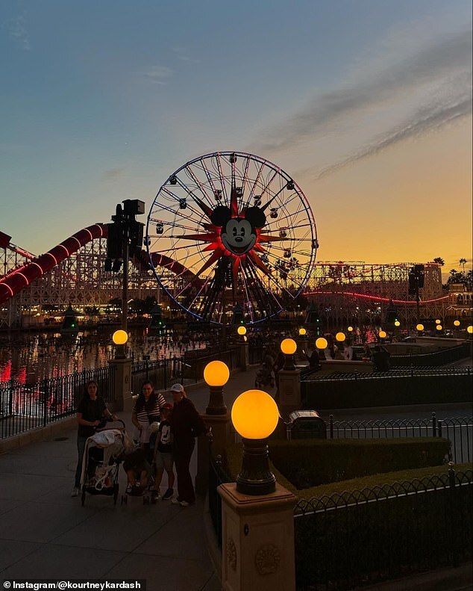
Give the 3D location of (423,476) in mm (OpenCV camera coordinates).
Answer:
(2565, 2478, 6402)

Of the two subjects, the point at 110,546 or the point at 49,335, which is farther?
the point at 49,335

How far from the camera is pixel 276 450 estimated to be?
7.86m

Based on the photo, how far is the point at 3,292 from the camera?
2258 inches

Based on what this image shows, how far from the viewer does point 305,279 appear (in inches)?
1196

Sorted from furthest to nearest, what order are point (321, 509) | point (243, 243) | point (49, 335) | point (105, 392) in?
1. point (49, 335)
2. point (243, 243)
3. point (105, 392)
4. point (321, 509)

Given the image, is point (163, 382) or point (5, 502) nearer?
point (5, 502)

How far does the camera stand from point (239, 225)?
29.3 metres

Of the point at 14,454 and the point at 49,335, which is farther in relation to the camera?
the point at 49,335

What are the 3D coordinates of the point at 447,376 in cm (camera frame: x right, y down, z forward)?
(755, 289, 1672)

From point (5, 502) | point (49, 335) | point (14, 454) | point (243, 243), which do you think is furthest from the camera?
point (49, 335)

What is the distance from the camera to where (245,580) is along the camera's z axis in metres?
3.97

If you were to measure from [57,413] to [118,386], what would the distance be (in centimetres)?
240

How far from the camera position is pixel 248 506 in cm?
391

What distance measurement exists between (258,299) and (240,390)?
13.8 m

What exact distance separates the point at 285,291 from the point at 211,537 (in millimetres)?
28168

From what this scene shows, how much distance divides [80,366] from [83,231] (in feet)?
137

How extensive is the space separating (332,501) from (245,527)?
4.71 ft

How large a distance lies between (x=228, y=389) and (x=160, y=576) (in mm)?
14220

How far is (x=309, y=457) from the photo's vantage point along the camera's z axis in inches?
313

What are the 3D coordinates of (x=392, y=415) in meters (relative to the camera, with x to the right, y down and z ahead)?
(5.28, 4.03, 15.75)

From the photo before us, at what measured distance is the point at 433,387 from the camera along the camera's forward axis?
1652 centimetres

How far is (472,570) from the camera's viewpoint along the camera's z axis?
5.34m
